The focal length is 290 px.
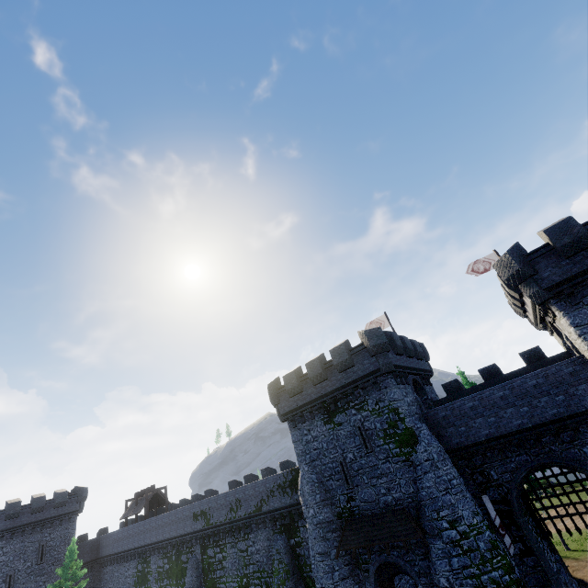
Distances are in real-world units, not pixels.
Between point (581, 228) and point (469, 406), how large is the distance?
11.9 m

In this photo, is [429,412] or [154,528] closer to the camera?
[429,412]

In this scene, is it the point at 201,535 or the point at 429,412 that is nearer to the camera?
the point at 429,412

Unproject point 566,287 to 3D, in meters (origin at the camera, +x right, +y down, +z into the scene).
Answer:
(14.08, -0.36, 15.20)

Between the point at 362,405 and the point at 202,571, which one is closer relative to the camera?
the point at 362,405

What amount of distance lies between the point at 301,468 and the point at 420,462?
29.9 ft

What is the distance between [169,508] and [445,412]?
42.4m

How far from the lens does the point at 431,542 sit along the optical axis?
16.3 metres

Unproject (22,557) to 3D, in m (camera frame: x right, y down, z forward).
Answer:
(-33.99, 32.96, 36.81)

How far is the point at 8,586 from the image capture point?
34.9 m

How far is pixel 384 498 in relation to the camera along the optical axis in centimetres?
1861

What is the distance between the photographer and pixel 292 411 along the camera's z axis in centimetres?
2405

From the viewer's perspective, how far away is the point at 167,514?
3556cm

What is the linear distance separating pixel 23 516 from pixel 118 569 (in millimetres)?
14308

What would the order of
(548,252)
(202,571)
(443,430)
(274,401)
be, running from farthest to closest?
(202,571) → (274,401) → (443,430) → (548,252)

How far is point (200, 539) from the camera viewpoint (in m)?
31.7

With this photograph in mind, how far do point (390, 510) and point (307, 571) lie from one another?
11.7 meters

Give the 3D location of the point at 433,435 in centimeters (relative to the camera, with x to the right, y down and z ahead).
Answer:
(955, 968, 2017)

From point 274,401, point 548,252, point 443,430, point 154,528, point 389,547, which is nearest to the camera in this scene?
point 548,252

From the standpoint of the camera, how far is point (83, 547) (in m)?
42.9

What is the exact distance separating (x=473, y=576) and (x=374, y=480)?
618 cm

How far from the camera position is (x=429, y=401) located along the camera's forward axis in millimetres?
24031

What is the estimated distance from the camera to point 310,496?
69.6 feet
